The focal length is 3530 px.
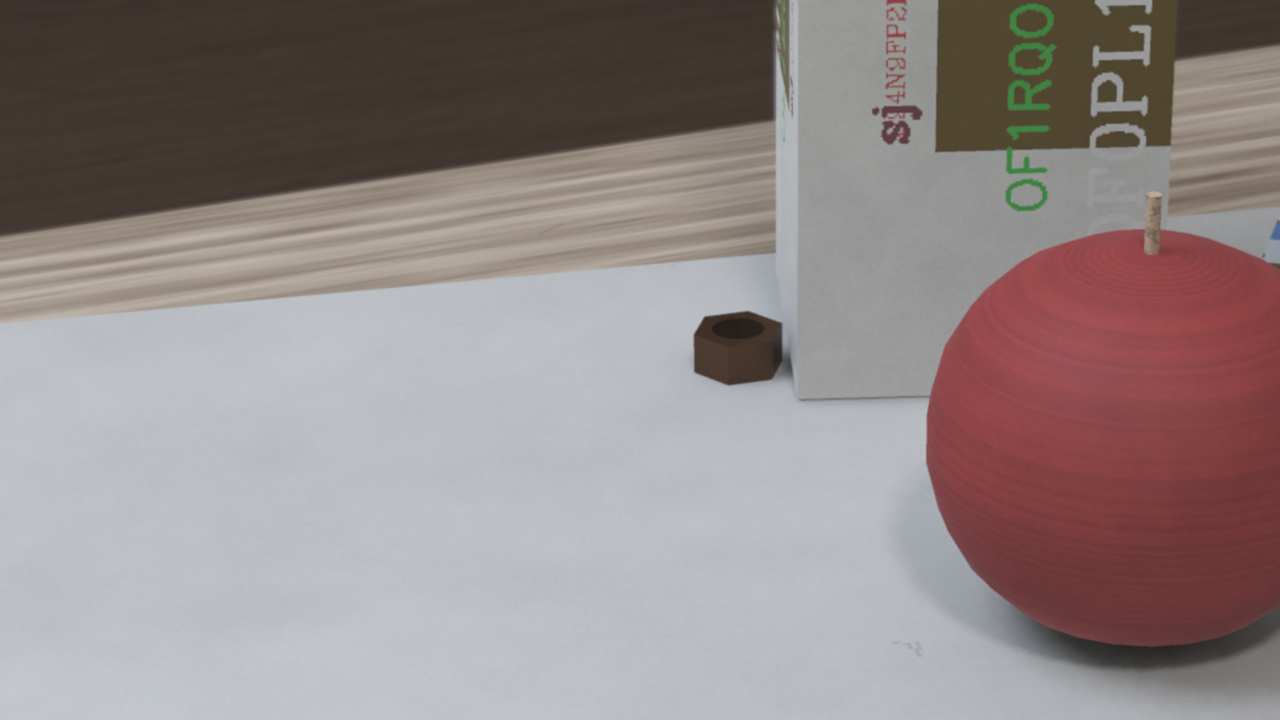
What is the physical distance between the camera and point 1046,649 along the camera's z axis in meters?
0.598

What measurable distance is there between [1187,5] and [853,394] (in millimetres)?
2685

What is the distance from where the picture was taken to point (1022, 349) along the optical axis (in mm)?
572

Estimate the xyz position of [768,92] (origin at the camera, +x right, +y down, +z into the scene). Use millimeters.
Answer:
(113, -236, 3112)

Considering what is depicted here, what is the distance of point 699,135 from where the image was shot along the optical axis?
83.0 centimetres

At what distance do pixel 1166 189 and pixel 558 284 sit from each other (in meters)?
0.139

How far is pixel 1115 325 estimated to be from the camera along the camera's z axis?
566 millimetres

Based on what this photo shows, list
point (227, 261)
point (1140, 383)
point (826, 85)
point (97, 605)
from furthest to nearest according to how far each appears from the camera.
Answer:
point (227, 261) > point (826, 85) > point (97, 605) > point (1140, 383)

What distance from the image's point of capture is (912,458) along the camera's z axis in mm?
667

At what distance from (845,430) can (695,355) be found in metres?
0.040

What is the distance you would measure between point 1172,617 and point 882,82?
0.137 meters

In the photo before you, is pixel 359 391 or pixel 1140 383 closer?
pixel 1140 383

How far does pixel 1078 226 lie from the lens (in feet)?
2.222

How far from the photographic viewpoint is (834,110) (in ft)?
2.185

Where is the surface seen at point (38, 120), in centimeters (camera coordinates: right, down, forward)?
(-52.4, -20.9, 307.8)

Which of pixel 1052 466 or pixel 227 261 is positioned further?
pixel 227 261

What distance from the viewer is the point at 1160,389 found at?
0.560m
